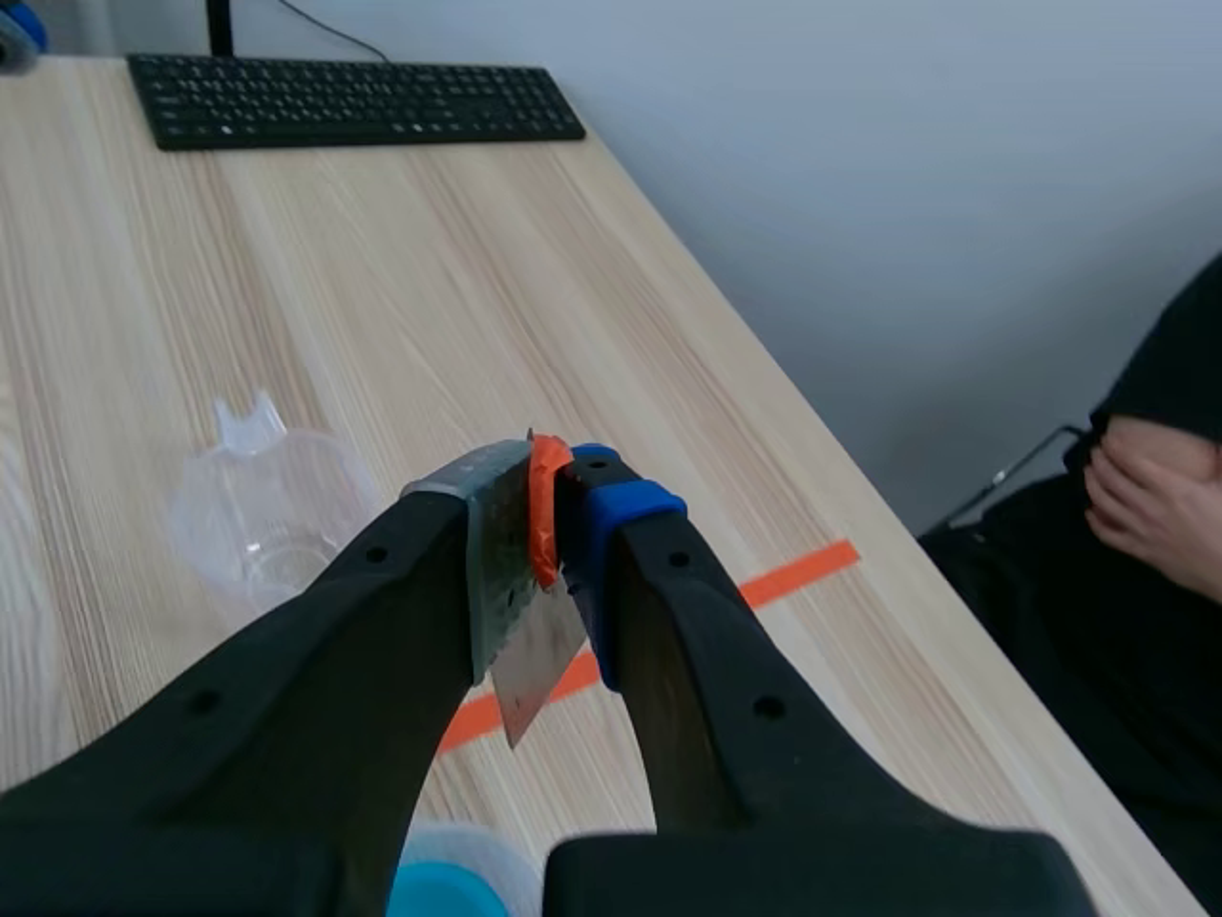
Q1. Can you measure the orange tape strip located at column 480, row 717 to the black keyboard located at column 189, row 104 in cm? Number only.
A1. 56.7

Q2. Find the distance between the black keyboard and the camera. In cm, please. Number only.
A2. 62.4

